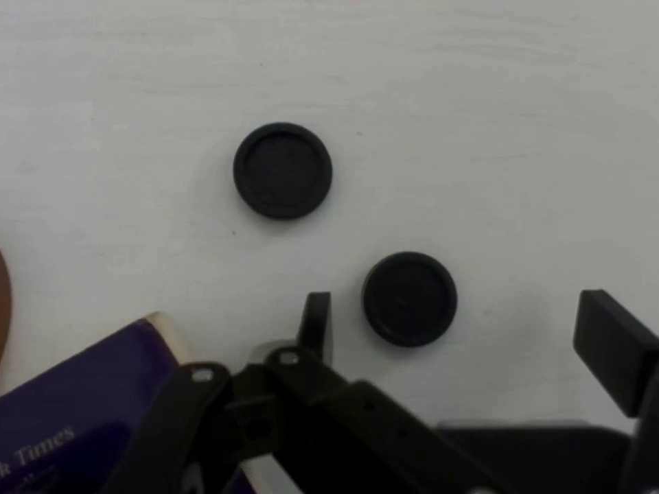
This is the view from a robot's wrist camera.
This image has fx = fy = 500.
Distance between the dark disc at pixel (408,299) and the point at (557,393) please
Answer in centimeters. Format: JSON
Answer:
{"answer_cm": 6.3}
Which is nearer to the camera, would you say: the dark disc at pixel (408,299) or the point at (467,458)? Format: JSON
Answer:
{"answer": "point at (467,458)"}
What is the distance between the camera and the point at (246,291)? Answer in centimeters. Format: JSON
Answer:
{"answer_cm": 16.5}
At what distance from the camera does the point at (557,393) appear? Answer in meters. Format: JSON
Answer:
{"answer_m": 0.169}
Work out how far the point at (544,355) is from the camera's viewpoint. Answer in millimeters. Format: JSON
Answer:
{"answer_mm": 169}
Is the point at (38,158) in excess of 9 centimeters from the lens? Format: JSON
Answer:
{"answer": true}
